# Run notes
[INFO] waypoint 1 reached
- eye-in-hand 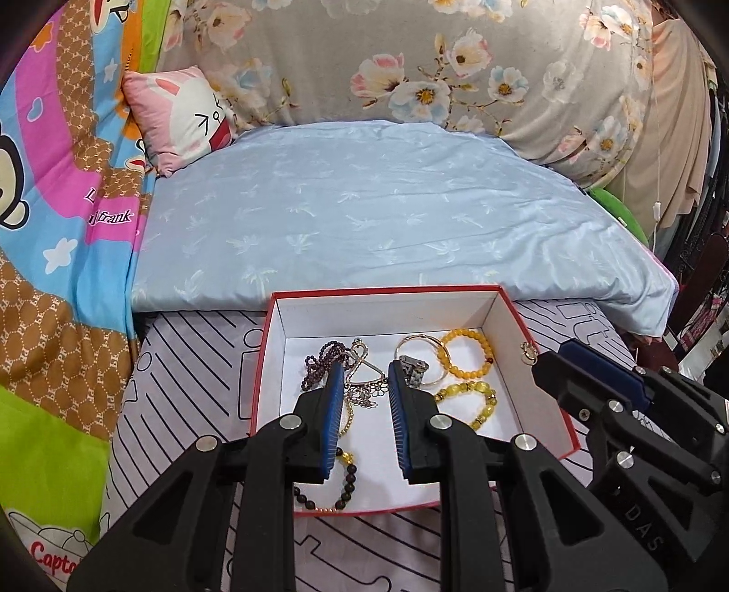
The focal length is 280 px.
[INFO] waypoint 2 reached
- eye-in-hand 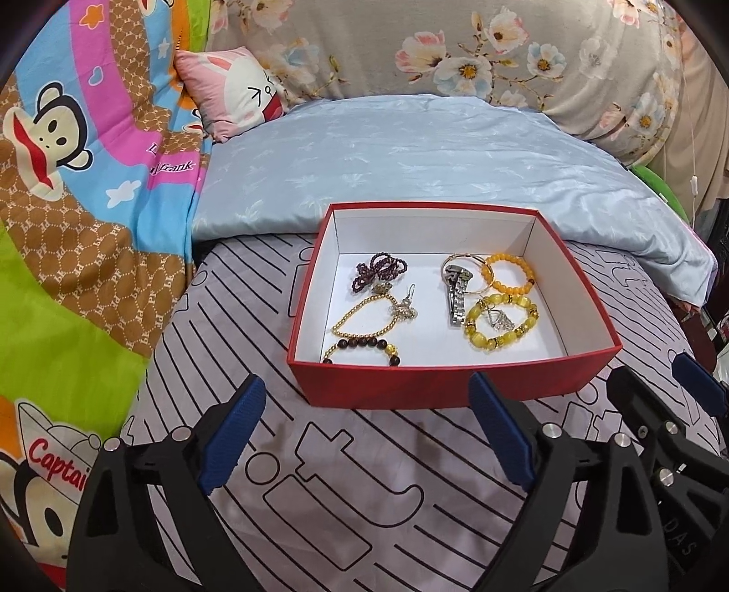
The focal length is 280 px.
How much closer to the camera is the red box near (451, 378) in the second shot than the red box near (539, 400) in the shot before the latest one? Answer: 48 millimeters
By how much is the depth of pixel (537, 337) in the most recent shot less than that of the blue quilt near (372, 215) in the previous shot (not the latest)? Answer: 192 millimeters
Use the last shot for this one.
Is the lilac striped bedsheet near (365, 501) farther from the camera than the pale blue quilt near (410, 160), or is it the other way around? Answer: The pale blue quilt
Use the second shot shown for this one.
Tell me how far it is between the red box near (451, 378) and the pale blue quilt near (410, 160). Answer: 388 millimeters
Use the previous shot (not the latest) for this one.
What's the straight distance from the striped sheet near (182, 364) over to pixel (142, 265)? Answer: 171 millimeters
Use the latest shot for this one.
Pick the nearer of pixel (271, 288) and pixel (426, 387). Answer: Pixel (426, 387)
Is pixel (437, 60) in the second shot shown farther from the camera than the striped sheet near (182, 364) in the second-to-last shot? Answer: Yes
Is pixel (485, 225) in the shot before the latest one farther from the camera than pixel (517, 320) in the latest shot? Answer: Yes
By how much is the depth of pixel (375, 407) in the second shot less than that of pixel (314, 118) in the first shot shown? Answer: 645 millimeters
